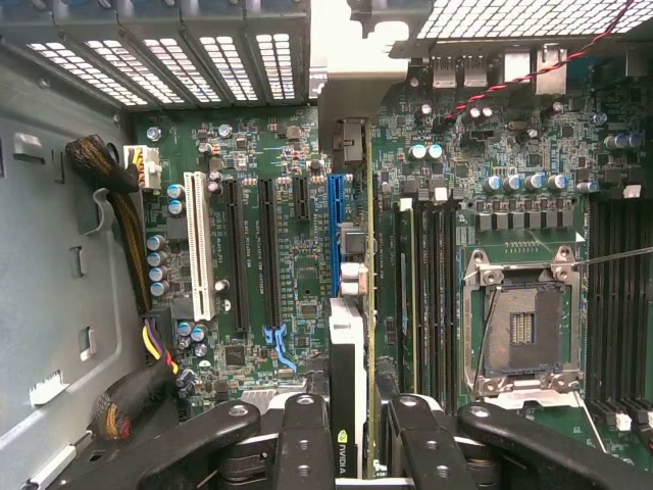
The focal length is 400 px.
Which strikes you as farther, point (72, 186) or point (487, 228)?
point (487, 228)

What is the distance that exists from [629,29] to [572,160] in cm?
7.3

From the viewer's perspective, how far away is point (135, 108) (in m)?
0.228

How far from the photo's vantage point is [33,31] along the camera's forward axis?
132 mm

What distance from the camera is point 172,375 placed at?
0.199 meters

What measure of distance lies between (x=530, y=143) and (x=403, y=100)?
83 mm

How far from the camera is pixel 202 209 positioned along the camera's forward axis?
0.229 m

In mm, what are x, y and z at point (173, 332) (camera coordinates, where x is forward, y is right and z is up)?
(244, -92, -50)

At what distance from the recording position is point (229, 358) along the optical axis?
25.0 cm

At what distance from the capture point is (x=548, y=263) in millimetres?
251

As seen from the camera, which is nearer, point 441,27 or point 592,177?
point 441,27

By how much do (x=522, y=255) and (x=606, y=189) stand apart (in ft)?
0.208

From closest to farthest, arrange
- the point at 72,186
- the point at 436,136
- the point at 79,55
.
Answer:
the point at 79,55 < the point at 72,186 < the point at 436,136

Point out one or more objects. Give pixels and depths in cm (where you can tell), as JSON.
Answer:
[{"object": "motherboard", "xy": [297, 297], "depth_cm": 24.9}, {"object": "gpu", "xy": [347, 347]}]

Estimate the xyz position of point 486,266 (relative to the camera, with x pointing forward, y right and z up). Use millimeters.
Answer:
(249, 100, -11)

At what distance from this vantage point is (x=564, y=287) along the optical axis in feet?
0.831

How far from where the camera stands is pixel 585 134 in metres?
0.248

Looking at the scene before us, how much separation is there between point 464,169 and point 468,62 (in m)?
0.060
